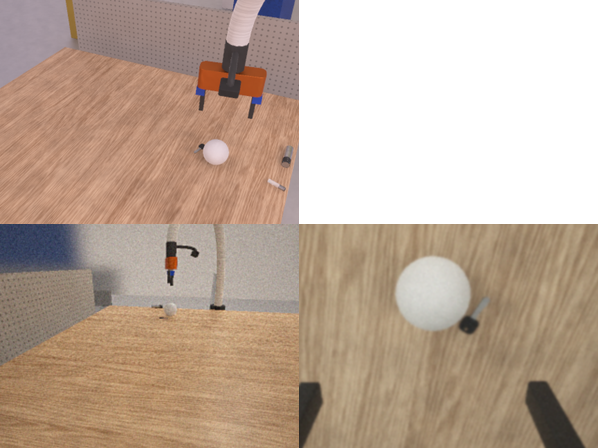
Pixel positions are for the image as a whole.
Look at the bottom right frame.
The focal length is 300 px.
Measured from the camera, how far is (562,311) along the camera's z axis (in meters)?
0.323

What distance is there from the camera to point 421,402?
36.9 centimetres

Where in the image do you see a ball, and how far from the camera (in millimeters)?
(432, 293), 231 millimeters

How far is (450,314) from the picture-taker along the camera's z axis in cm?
24.3

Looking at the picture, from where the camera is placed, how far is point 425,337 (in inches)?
12.76

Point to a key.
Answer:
[472, 320]
